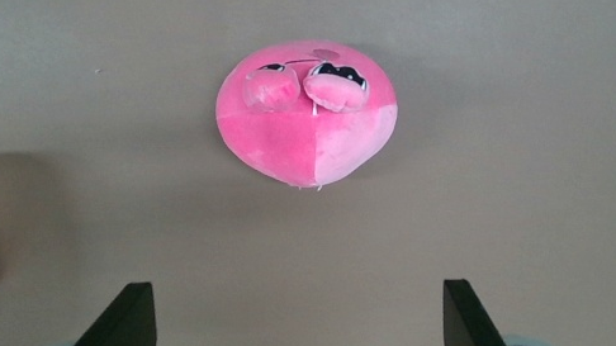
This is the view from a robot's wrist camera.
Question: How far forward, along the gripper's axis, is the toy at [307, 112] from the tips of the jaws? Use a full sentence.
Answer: The approach depth from the fingertips to the toy at [307, 112] is about 29.1 centimetres.

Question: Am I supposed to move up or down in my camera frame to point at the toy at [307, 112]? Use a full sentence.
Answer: To be aimed dead at the toy at [307, 112], I should move in my camera view up.

